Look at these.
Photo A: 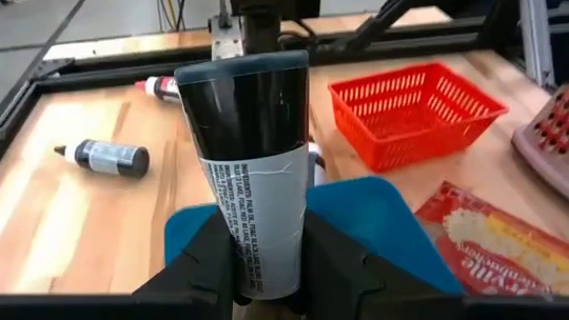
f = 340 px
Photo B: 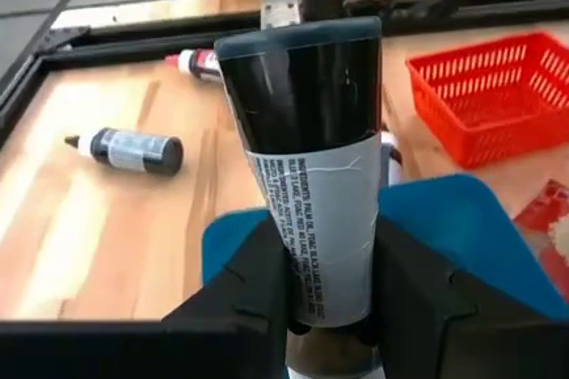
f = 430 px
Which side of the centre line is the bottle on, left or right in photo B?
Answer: left
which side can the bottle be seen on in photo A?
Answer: left
